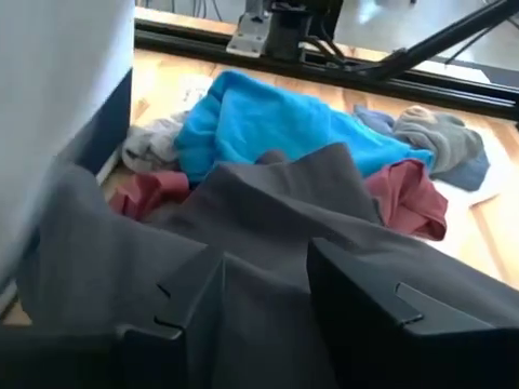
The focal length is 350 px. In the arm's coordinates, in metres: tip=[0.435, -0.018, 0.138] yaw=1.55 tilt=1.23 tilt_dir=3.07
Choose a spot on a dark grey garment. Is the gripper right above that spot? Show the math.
Dark grey garment: at (102, 285)
Going straight down, the gripper lands: below the image
Offset right in the image ≈ -0.059 m
Offset up in the image ≈ 0.018 m
Image right, in the arm's axes = (cos(yaw), sin(yaw)) = (cos(1.55), sin(1.55)) = (0.021, 1.000)
Image up, in the arm's axes = (-sin(yaw), cos(yaw)) = (-1.000, 0.021)
Move = offset right · image right + offset up · image up = -0.059 · (0.021, 1.000) + 0.018 · (-1.000, 0.021) = (-0.019, -0.059) m
Target = tip + move = (0.435, -0.018) + (-0.019, -0.059) = (0.416, -0.077) m
Length of the move = √((-0.019)² + (-0.059)²) = 0.062 m
Lined up (within 0.02 m)? 0.062 ≥ 0.02, so no
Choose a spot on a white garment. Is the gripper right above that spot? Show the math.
White garment: at (5, 68)
Going straight down, the gripper lands: below the image
Offset right in the image ≈ -0.110 m
Offset up in the image ≈ 0.076 m
Image right, in the arm's axes = (cos(yaw), sin(yaw)) = (cos(1.55), sin(1.55)) = (0.021, 1.000)
Image up, in the arm's axes = (-sin(yaw), cos(yaw)) = (-1.000, 0.021)
Move = offset right · image right + offset up · image up = -0.110 · (0.021, 1.000) + 0.076 · (-1.000, 0.021) = (-0.078, -0.108) m
Target = tip + move = (0.435, -0.018) + (-0.078, -0.108) = (0.357, -0.126) m
Length of the move = √((-0.078)² + (-0.108)²) = 0.133 m
Lined up (within 0.02 m)? 0.133 ≥ 0.02, so no
